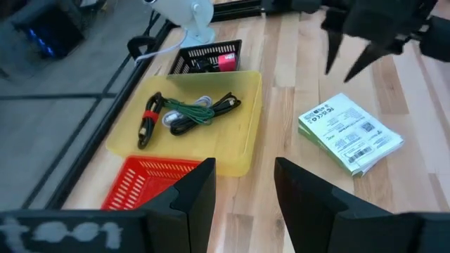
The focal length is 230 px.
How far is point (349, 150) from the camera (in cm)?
31.3
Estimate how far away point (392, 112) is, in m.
0.37
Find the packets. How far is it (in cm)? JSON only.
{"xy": [349, 133], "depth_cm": 32.7}
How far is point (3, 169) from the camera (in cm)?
180.2
